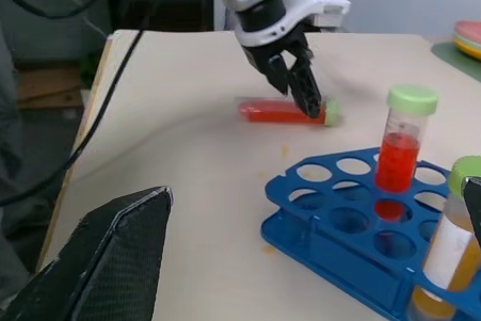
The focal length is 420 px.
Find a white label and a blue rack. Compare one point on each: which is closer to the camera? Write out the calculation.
White label: at (450, 239), depth ≈ 21.5 cm
Blue rack: at (326, 225), depth ≈ 28.4 cm
Depths: 21.5 < 28.4
Closer: white label
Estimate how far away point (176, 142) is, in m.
0.442
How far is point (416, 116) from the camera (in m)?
0.288
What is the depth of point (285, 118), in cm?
47.5
